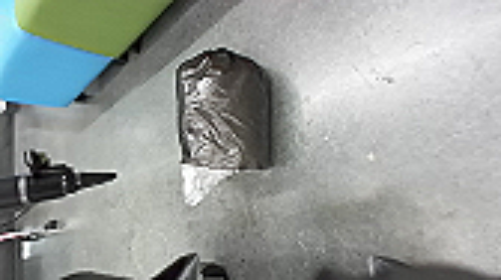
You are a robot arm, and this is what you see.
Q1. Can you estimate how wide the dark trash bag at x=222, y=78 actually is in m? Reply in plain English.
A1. I'd say 0.229 m.

